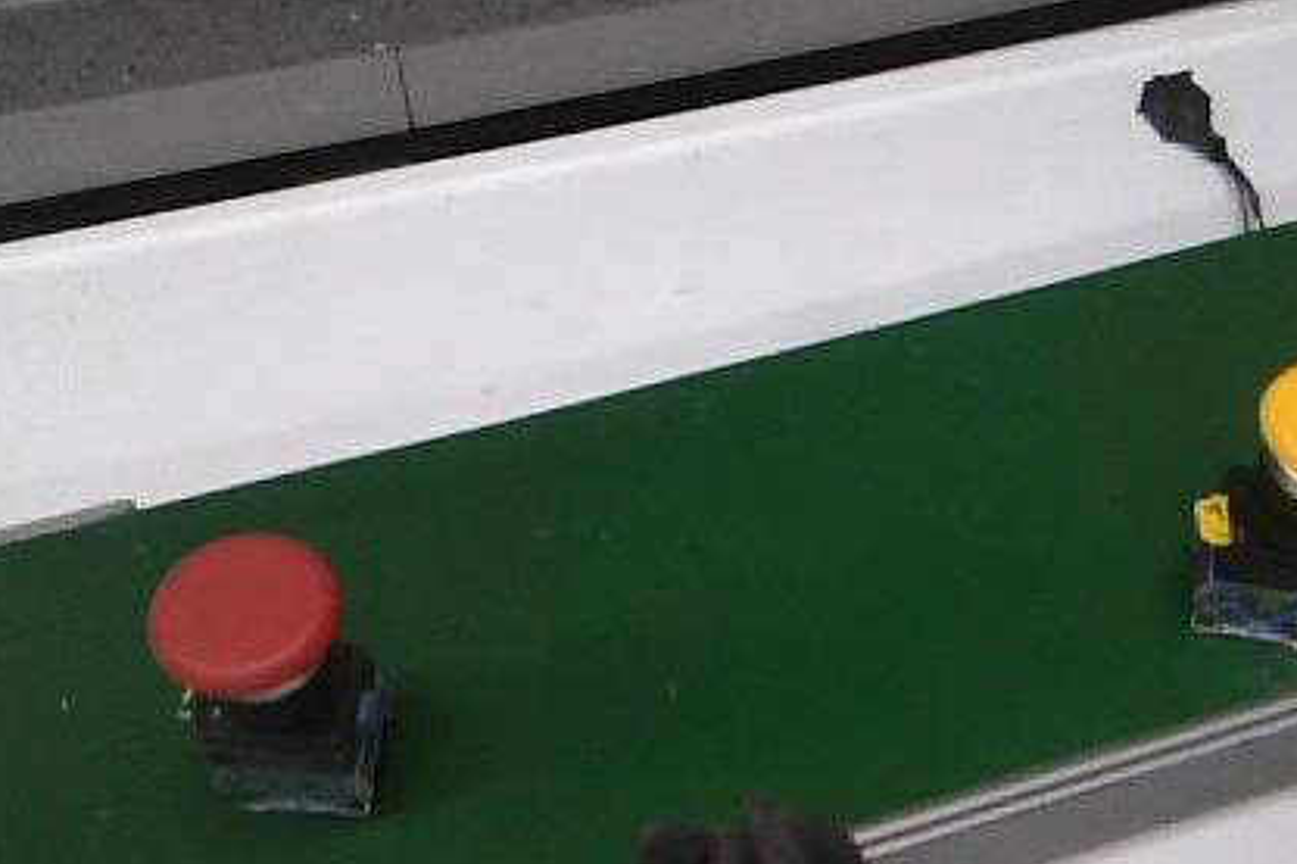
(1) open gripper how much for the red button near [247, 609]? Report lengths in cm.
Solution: 3.8
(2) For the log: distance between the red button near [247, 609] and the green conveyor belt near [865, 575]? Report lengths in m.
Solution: 0.162
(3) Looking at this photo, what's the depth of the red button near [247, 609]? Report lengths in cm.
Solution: 31.7
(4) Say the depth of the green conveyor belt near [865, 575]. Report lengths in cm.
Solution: 40.5
